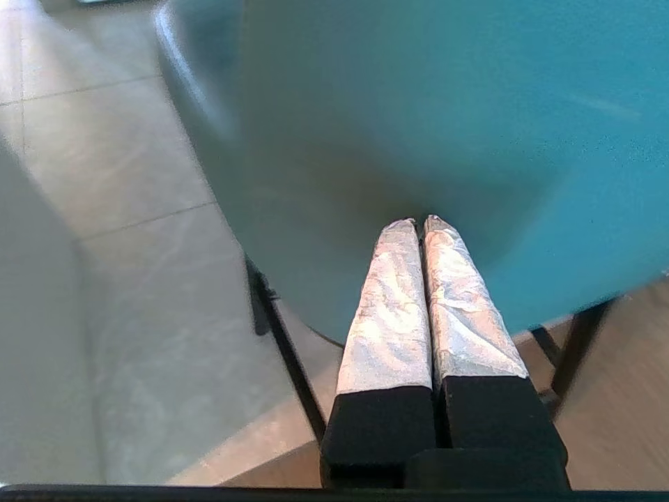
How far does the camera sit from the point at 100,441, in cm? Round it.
79
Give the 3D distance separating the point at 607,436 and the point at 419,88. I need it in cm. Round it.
87
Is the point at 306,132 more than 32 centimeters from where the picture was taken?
No.
